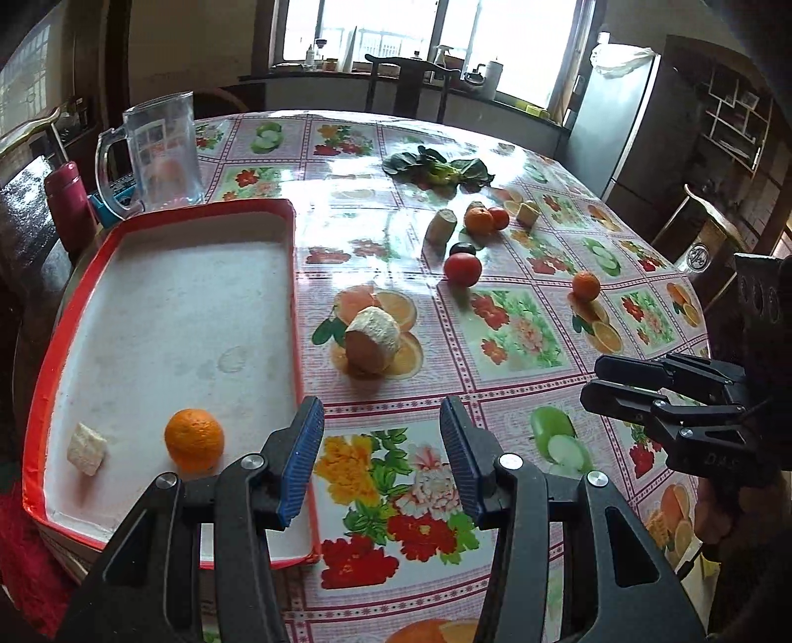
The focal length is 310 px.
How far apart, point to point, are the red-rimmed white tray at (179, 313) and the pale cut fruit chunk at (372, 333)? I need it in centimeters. approximately 15.6 cm
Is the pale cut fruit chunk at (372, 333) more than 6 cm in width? no
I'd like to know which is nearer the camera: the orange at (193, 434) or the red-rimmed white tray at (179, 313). the orange
